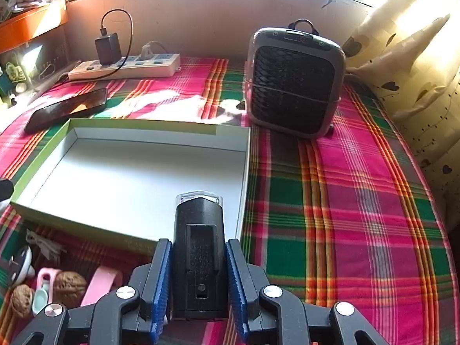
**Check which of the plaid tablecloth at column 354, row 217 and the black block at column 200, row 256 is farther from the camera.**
the plaid tablecloth

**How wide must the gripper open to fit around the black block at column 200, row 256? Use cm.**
2.3 cm

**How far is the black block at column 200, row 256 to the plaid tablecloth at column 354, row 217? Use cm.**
19.5 cm

